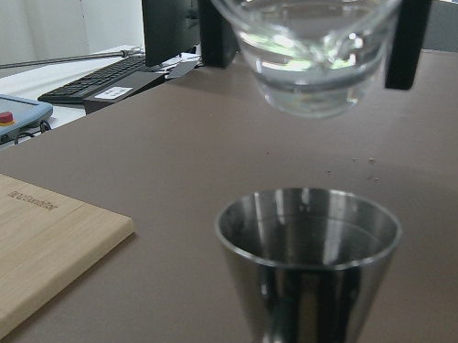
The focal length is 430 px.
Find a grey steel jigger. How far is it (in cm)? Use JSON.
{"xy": [310, 251], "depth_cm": 12.6}
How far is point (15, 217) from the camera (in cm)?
43.2
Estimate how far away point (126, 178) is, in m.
0.535
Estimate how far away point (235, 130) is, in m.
0.678
